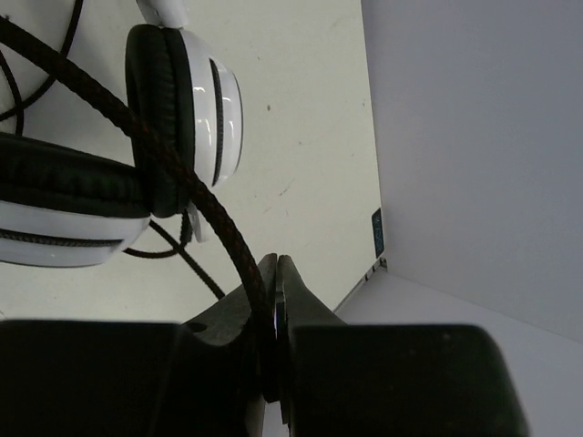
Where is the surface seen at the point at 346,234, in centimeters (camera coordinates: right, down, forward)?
(9.5, 1.8, 62.1)

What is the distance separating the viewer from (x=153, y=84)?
0.511ft

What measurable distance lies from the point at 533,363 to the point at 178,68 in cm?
67.6

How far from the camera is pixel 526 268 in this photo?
568 millimetres

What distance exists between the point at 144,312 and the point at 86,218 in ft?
0.83

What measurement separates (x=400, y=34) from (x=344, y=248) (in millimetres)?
344

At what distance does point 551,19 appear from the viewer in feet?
1.27

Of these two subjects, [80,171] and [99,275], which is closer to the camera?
[80,171]

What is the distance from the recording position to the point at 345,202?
59.7 centimetres

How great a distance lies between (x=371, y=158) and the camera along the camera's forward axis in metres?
0.62

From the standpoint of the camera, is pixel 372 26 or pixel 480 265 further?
pixel 480 265

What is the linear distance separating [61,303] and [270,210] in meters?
0.25

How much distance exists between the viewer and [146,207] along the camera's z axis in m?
0.17

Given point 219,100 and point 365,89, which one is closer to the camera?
point 219,100

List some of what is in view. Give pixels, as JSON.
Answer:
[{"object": "black braided cable", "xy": [196, 196]}]

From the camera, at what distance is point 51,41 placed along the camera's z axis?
0.855ft

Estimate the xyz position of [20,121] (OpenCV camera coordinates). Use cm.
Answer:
(-19.8, -7.5, 25.7)

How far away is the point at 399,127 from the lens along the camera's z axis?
0.58 metres
